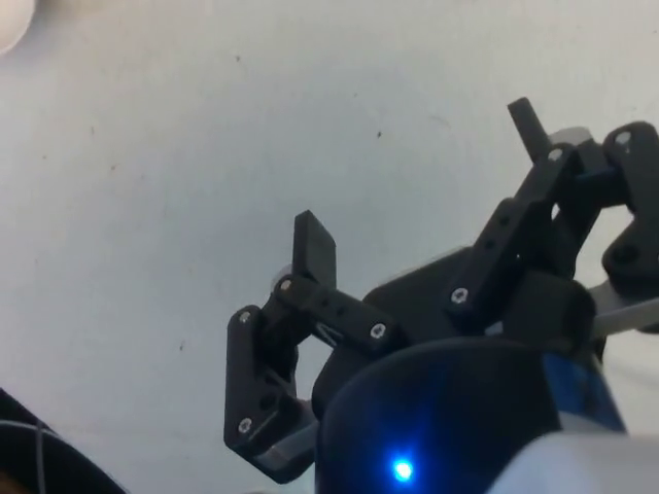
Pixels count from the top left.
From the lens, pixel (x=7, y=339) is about 63.6cm away.
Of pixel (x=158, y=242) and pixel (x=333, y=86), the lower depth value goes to pixel (x=333, y=86).
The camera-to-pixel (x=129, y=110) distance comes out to 45.4cm.
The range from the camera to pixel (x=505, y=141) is 46.2cm.
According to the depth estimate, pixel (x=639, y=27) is 40.2cm from the camera.
